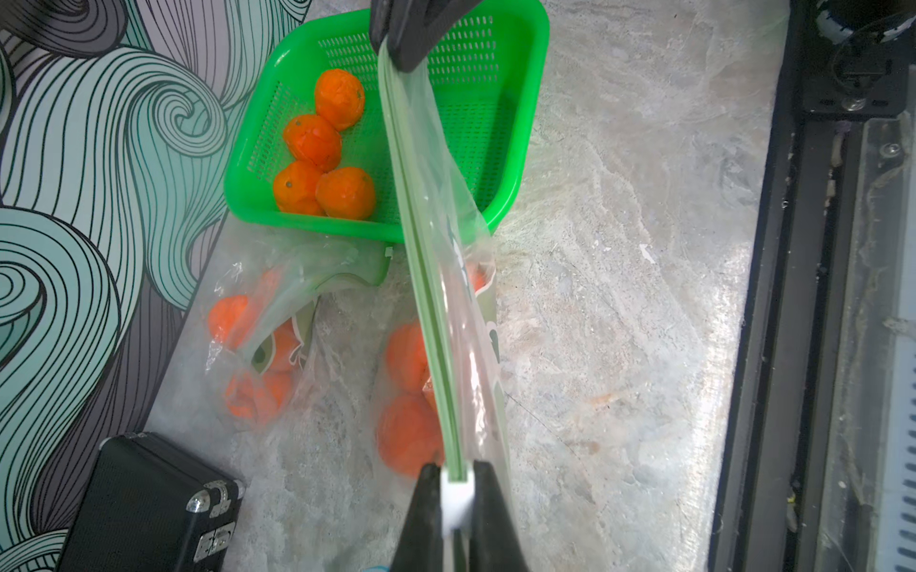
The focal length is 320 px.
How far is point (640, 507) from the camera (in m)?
0.28
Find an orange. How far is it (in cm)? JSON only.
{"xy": [338, 88], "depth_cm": 43.1}
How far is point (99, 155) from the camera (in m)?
0.42
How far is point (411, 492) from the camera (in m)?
0.34
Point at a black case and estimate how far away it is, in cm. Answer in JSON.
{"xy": [157, 513], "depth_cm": 37.0}
